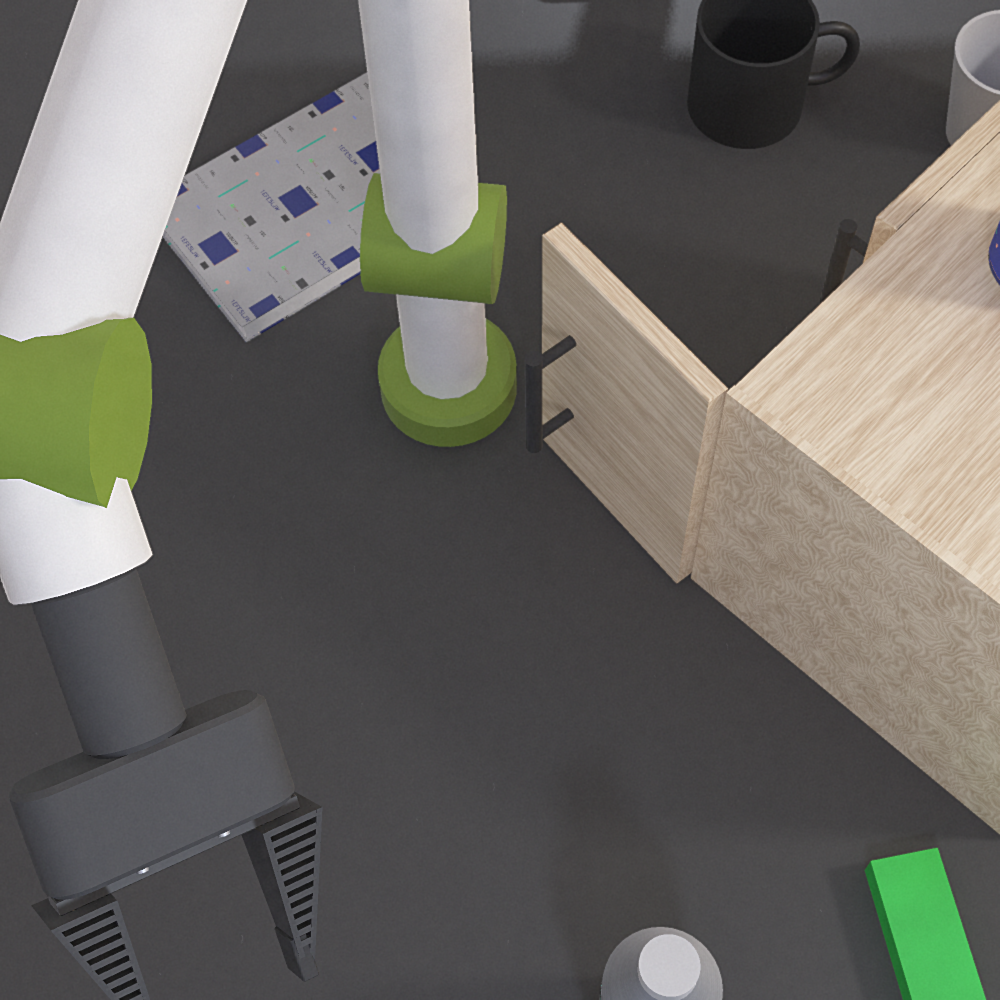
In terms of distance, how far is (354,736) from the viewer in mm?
1059

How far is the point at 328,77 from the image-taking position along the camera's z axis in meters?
1.309

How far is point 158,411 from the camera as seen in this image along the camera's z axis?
3.845 feet

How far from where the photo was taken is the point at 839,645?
100.5 cm

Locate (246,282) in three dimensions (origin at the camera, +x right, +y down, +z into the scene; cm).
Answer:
(-18.2, -15.6, 119.6)

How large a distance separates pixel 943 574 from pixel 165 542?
52.8 cm

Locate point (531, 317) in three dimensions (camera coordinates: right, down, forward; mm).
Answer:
(23, -132, 1201)

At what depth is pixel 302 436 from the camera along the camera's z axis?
1160 millimetres

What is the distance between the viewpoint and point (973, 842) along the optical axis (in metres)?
1.019

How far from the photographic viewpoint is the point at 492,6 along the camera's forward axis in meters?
1.339

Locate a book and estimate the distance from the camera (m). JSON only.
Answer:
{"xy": [280, 212], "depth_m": 1.224}

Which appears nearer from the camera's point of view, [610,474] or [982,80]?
[610,474]

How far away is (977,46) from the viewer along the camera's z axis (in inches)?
48.40

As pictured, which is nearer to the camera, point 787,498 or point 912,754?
point 787,498

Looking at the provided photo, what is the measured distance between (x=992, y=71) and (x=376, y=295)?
49.4 cm

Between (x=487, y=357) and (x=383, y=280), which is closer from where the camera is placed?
(x=383, y=280)

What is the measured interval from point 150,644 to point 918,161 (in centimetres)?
83.0

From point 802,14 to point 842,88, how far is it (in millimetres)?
85
